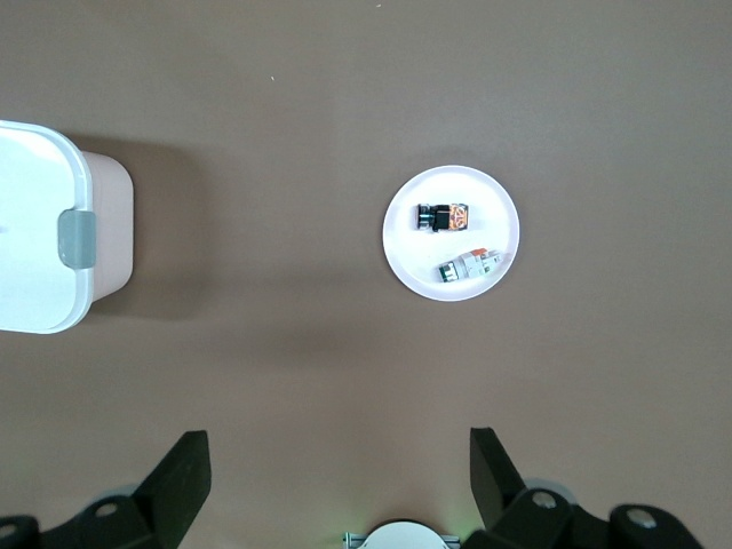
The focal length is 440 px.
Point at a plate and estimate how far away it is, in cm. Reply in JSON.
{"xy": [415, 252], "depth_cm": 62.1}
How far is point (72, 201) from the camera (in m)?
0.481
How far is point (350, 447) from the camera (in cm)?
68.4
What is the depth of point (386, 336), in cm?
64.9
